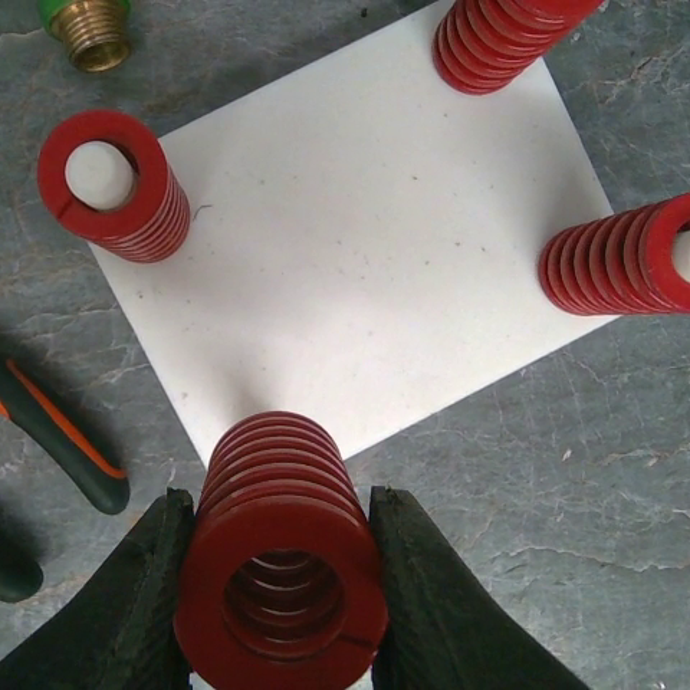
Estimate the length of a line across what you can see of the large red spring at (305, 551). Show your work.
Real size ≈ 2.7 cm
Edge pixels: (189, 551), (377, 551)
Size in the image = 377 − 189 = 188 px
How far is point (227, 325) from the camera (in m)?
0.186
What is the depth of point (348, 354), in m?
0.188
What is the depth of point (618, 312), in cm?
16.2
